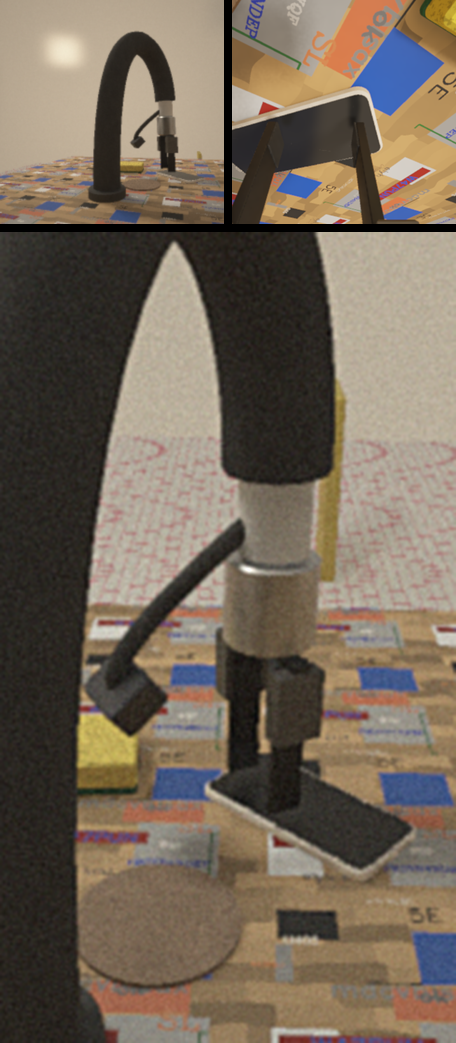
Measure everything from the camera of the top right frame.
TCP lateral offset to the phone seen at column 303, row 131 (m; use signs: + is right)	-0.012
forward gap from the fingertips along the gripper's axis to the phone seen at column 303, row 131 (m)	0.010
